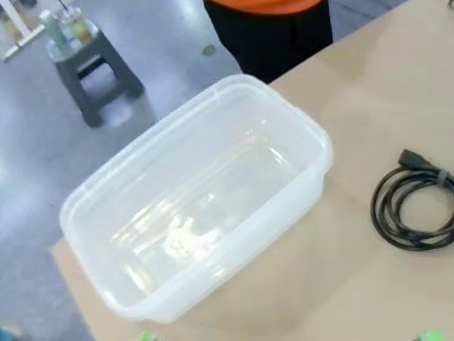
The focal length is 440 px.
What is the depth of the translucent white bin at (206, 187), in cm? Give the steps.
True size ≈ 22.5 cm
Edges: (146, 132), (250, 260)
Size in pixels = sqrt((250 - 146)^2 + (260 - 132)^2) = 165 px
Distance = focal length * true size / size in pixels = 440 * 22.5 / 165 = 60.0 cm
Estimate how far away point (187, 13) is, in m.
2.35
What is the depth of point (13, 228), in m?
1.79
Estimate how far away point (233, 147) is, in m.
0.66
